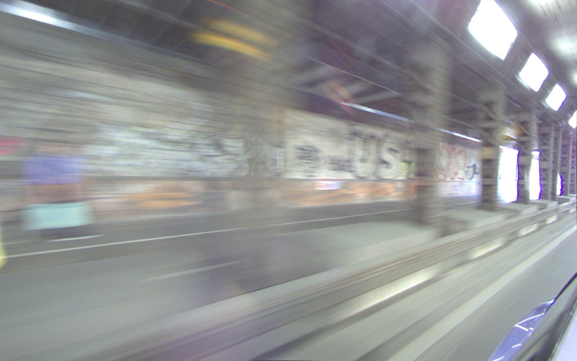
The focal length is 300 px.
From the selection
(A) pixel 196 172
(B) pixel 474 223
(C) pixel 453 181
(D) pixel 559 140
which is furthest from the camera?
(C) pixel 453 181

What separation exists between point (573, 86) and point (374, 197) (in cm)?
820

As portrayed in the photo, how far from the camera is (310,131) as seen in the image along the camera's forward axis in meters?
11.7

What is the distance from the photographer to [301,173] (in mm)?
11493

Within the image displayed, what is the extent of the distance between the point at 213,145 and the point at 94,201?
341 cm

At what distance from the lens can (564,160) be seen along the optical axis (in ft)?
49.1

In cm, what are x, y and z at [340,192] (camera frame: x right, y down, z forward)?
(242, 66, 1283)

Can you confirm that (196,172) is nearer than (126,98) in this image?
No

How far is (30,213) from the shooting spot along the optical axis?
507cm

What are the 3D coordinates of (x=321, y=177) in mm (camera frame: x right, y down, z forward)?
(1488, 21, 12099)

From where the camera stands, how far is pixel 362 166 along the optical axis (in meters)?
14.1

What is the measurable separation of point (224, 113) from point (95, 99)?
3.42 m

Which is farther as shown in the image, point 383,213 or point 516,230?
point 383,213

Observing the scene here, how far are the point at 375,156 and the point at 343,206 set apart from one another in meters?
4.49

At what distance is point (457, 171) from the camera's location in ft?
70.4

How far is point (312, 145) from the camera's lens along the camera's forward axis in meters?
11.8

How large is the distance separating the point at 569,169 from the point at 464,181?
23.4 ft

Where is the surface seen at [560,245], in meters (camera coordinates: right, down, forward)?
(6.48, 1.54, 7.02)

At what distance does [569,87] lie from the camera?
11067 mm

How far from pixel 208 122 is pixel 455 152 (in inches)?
741

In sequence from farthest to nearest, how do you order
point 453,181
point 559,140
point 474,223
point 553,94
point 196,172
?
point 453,181
point 559,140
point 553,94
point 196,172
point 474,223

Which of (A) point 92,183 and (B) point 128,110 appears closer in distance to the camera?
(A) point 92,183

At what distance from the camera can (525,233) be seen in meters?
7.29
